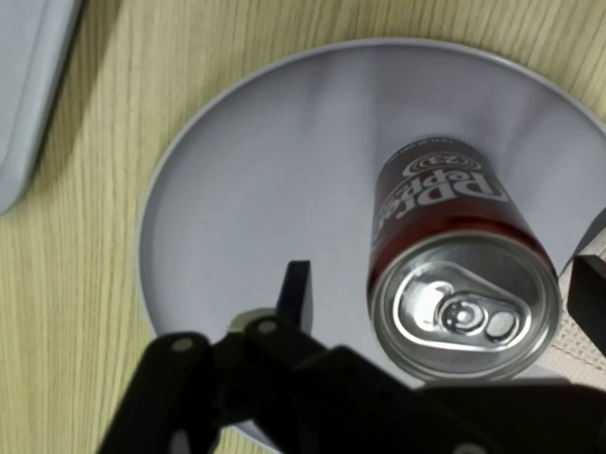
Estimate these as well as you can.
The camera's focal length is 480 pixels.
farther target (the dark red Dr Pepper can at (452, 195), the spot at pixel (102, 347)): the spot at pixel (102, 347)
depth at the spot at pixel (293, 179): 238 millimeters
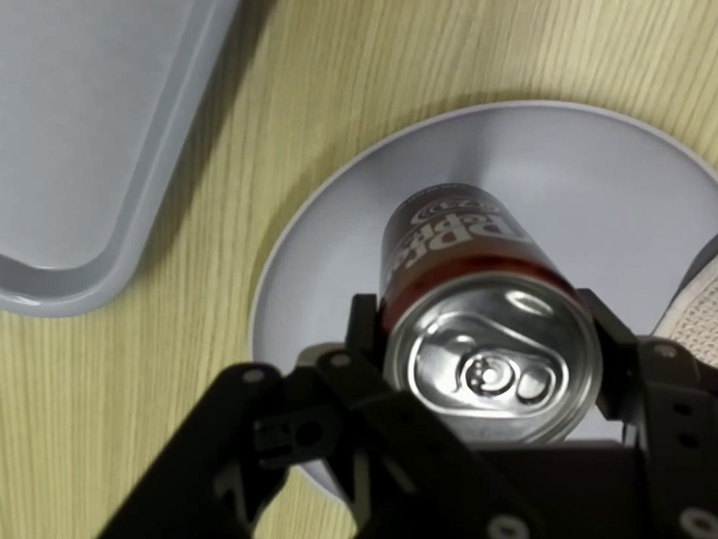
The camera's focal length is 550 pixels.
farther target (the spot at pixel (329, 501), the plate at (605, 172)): the spot at pixel (329, 501)
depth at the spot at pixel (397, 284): 149 millimeters
